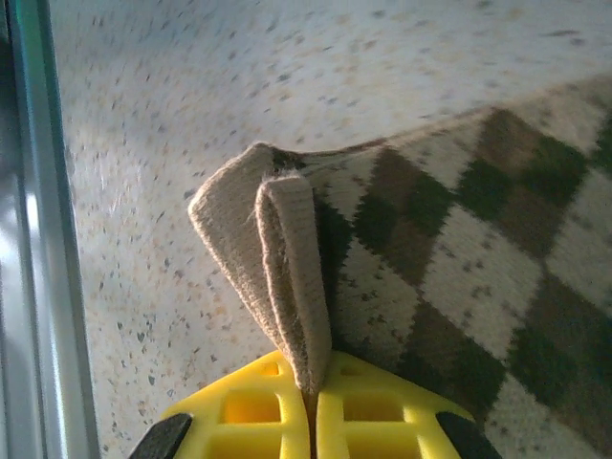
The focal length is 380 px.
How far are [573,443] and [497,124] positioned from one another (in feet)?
0.233

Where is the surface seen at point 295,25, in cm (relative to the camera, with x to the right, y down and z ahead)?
(-0.4, -7.0, 12.5)

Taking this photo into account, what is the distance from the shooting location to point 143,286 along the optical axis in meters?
0.145

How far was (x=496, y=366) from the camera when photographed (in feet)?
0.265

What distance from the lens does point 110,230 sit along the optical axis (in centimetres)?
15.7

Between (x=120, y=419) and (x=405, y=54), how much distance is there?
0.165 metres

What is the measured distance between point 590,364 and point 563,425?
1.4 centimetres

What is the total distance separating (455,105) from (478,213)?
0.105ft

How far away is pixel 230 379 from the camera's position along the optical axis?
0.075 meters

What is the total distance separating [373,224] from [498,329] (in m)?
0.037

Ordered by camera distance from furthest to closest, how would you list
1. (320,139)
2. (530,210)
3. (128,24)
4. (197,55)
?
(128,24) > (197,55) > (320,139) > (530,210)

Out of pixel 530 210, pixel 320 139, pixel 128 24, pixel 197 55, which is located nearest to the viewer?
pixel 530 210

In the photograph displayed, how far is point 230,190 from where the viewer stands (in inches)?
3.26

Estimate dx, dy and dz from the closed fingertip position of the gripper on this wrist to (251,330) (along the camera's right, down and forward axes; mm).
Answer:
(-20, -3, 28)

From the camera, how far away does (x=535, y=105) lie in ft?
0.294

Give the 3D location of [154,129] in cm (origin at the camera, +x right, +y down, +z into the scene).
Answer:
(-6.2, -4.2, 15.1)

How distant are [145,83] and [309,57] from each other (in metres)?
0.077

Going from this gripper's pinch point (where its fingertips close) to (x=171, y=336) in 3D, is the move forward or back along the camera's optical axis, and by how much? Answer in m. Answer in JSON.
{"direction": "forward", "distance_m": 0.043}

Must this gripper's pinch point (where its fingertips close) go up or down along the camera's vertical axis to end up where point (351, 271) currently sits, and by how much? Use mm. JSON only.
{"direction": "up", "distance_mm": 25}

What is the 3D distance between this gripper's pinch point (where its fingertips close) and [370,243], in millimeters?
36

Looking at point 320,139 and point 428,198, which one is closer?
point 428,198

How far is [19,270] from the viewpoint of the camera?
0.186 m

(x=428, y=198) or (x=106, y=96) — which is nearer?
(x=428, y=198)

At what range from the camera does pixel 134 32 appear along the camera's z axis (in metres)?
0.162

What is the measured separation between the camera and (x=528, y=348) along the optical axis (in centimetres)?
7.9

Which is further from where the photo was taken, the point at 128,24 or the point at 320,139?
the point at 128,24

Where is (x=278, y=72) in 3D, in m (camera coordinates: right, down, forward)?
(-0.010, -0.054, 0.126)
